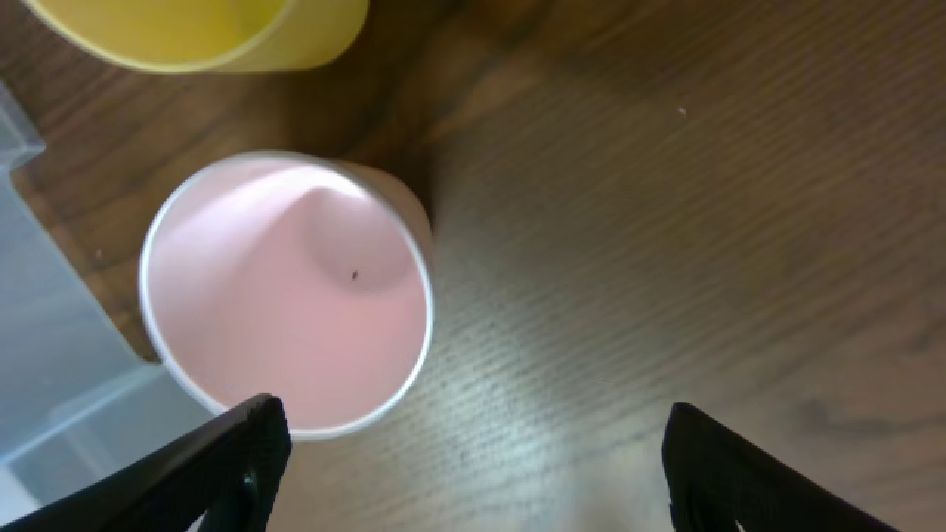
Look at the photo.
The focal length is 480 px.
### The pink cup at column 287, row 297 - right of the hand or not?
Nope

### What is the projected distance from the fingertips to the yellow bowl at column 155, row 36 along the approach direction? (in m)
0.064 metres more.

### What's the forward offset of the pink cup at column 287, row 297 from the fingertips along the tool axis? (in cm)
About 8.8 centimetres, forward only.

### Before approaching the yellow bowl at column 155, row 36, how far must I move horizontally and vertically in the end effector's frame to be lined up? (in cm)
You'd move 8.1 centimetres to the left and 7.4 centimetres up.

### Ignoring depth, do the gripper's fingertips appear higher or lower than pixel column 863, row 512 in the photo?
The gripper's fingertips are higher in the photo.

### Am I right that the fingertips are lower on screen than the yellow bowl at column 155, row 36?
Yep.

